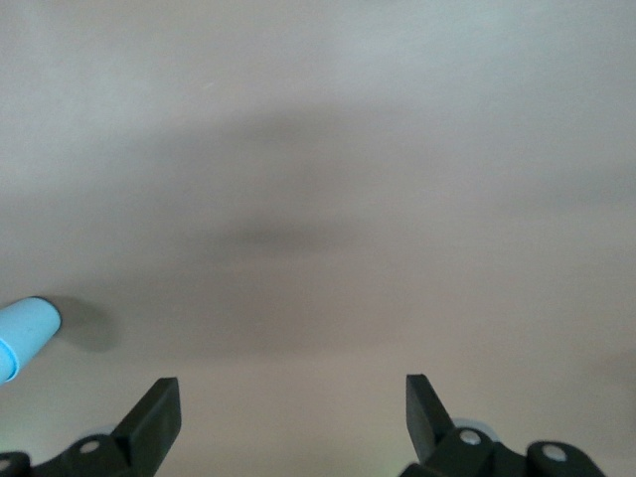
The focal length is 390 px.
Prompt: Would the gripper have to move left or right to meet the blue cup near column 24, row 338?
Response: Pretty sure it's left.

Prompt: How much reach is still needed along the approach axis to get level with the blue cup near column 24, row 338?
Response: That'd be 10.6 inches.

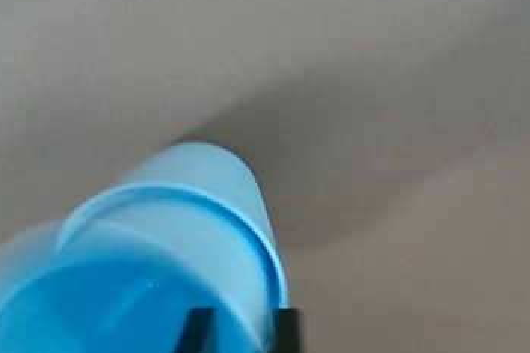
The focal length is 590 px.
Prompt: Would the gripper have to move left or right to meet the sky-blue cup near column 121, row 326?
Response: Pretty sure it's left.

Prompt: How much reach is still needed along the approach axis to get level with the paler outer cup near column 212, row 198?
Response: That'd be 0.7 inches.

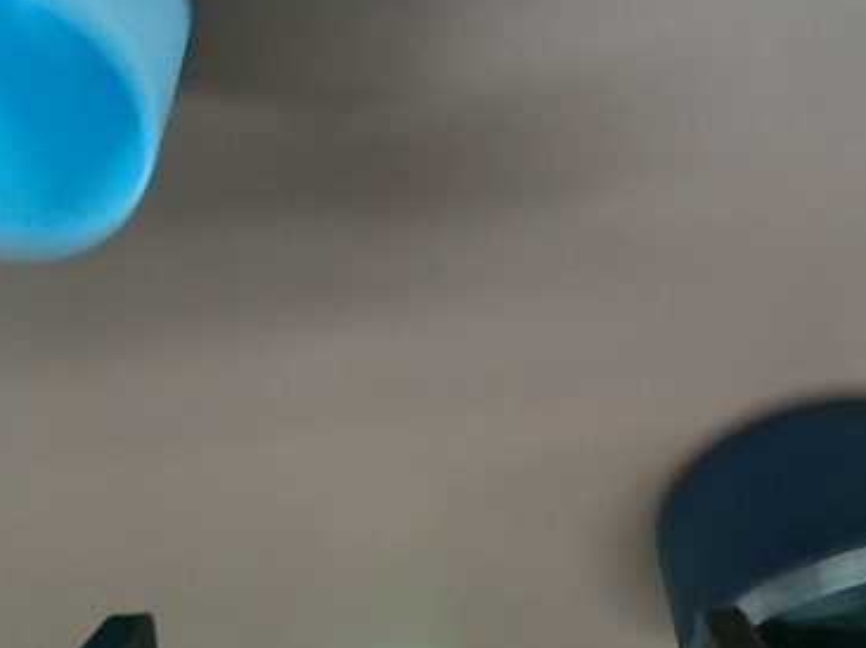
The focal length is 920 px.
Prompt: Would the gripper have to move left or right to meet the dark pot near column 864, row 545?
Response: Pretty sure it's right.

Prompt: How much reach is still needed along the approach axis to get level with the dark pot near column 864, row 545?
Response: That'd be 6.4 inches.

